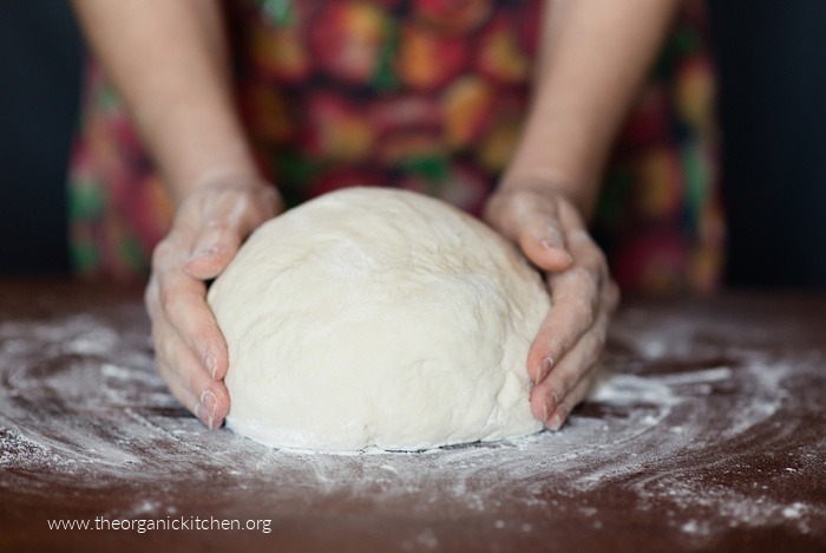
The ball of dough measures 20.0 centimeters across.
